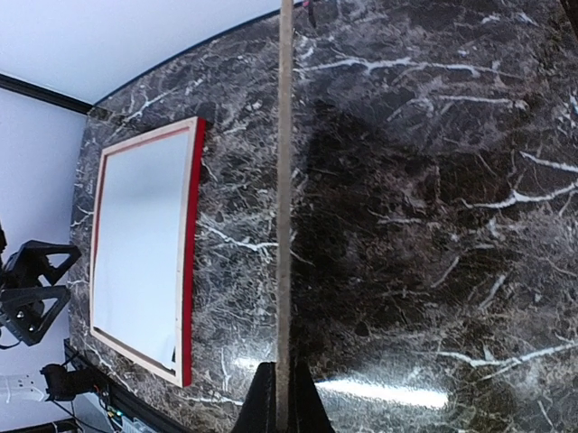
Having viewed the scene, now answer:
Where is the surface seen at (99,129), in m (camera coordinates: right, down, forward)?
(-0.483, -0.234, 0.706)

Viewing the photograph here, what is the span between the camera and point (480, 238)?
0.869 feet

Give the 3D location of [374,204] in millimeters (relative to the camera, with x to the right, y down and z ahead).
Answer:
(102, -14, 327)

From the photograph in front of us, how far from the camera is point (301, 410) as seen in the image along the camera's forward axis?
0.064 meters

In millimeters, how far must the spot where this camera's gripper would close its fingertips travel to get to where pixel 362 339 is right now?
253

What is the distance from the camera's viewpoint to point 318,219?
361 millimetres

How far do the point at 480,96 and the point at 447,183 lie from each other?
4.33 inches

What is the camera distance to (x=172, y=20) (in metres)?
0.469

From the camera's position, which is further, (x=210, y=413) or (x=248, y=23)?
(x=248, y=23)

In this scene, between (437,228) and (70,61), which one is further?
(70,61)

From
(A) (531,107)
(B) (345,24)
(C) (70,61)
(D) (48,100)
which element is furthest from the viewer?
(D) (48,100)

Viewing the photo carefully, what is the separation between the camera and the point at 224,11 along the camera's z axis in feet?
1.486

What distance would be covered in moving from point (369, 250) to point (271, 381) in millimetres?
267

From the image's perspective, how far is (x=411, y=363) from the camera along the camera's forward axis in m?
0.284

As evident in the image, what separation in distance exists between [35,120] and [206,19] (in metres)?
0.619

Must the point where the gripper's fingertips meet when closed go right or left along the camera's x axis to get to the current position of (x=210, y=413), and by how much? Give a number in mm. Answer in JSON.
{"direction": "left", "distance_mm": 111}

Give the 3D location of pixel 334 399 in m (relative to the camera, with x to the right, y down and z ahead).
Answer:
(0.064, 0.216, 0.320)

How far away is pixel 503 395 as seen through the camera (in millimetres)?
225

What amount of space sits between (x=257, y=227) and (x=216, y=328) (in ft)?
0.531

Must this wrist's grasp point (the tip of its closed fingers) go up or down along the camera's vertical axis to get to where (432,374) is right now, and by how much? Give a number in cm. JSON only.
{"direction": "down", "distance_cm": 11.4}

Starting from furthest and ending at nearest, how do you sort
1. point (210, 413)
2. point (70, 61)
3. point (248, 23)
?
point (70, 61), point (248, 23), point (210, 413)

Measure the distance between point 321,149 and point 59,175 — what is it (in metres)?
0.807

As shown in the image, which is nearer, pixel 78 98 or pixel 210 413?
pixel 210 413

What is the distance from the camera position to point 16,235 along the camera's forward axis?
24.90 inches

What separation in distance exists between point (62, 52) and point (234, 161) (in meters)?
0.536

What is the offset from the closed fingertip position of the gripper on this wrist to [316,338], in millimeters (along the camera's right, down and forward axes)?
(41, 91, 250)

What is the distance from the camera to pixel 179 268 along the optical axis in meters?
0.448
